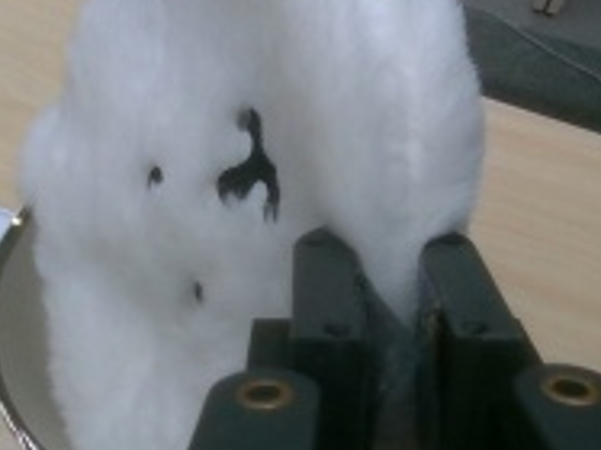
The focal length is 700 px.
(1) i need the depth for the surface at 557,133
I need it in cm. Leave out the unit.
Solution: 40.9
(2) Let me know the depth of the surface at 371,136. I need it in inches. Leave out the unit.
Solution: 3.7
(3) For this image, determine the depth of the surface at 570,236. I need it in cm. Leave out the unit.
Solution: 36.4
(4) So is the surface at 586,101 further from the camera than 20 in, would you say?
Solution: Yes
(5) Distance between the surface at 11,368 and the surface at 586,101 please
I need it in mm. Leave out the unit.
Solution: 1402
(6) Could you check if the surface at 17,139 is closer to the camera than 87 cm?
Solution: Yes
